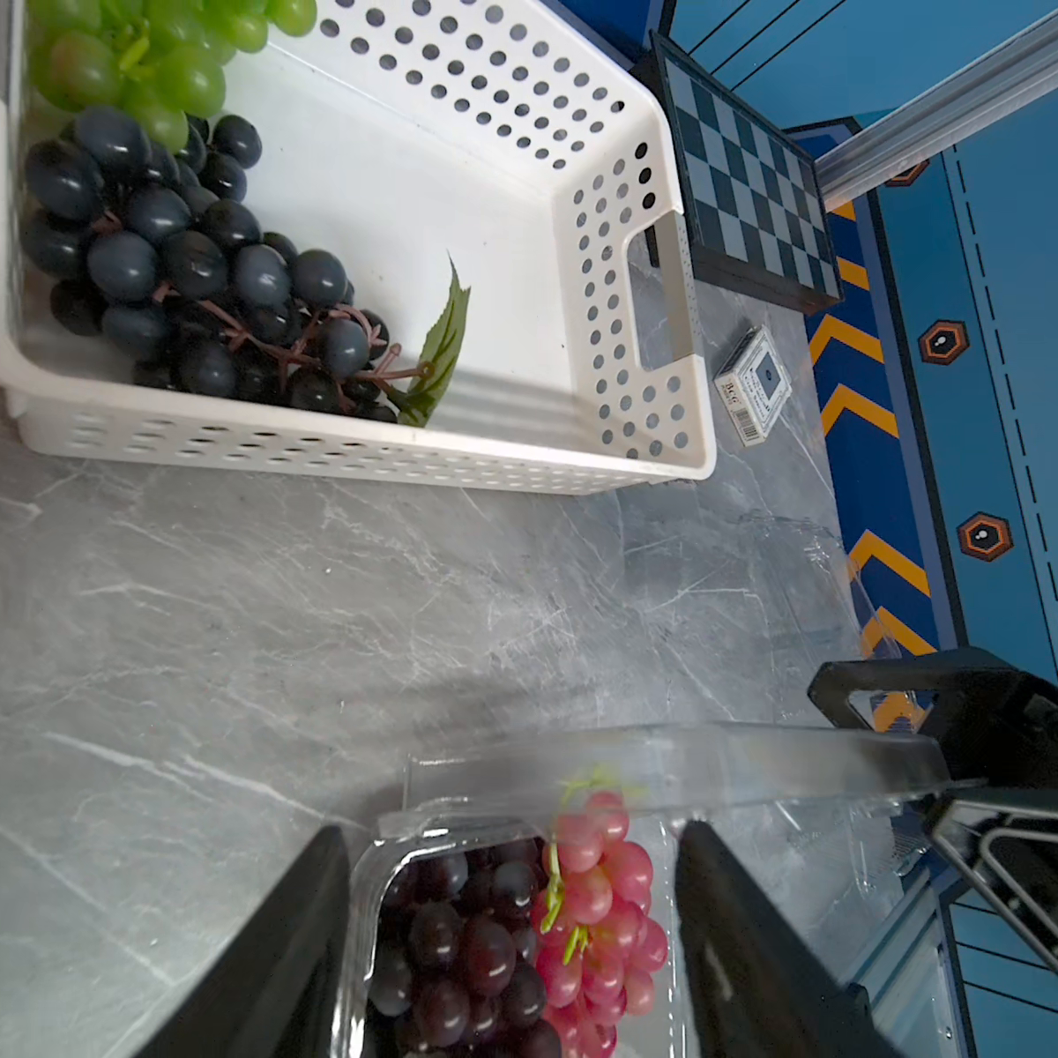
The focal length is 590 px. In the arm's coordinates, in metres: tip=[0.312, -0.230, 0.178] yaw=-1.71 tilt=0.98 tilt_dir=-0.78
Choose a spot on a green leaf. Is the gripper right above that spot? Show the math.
Green leaf: at (445, 336)
Where the gripper would land: (216, 766)
Error right in the image ≈ 0.051 m
Error up in the image ≈ 0.154 m
Image right, in the arm's axes = (cos(yaw), sin(yaw)) = (cos(-1.71), sin(-1.71)) = (-0.139, -0.990)
Image up, in the arm's axes = (-sin(yaw), cos(yaw)) = (0.990, -0.139)
Move = error right · image right + error up · image up = 0.051 · (-0.139, -0.990) + 0.154 · (0.990, -0.139) = (0.145, -0.072) m
Goal = tip + move = (0.312, -0.230) + (0.145, -0.072) = (0.457, -0.302) m
Distance to move = √(0.145² + (-0.072)²) = 0.162 m
Lined up (within 0.02 m)? 0.162 ≥ 0.02, so no
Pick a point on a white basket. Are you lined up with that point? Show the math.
White basket: at (458, 134)
Where the gripper would land: (216, 766)
Error right in the image ≈ 0.085 m
Error up in the image ≈ 0.306 m
Image right, in the arm's axes = (cos(yaw), sin(yaw)) = (cos(-1.71), sin(-1.71)) = (-0.139, -0.990)
Image up, in the arm's axes = (-sin(yaw), cos(yaw)) = (0.990, -0.139)
Move = error right · image right + error up · image up = 0.085 · (-0.139, -0.990) + 0.306 · (0.990, -0.139) = (0.291, -0.127) m
Goal = tip + move = (0.312, -0.230) + (0.291, -0.127) = (0.603, -0.357) m
Distance to move = √(0.291² + (-0.127)²) = 0.318 m
Lined up (within 0.02 m)? 0.318 ≥ 0.02, so no
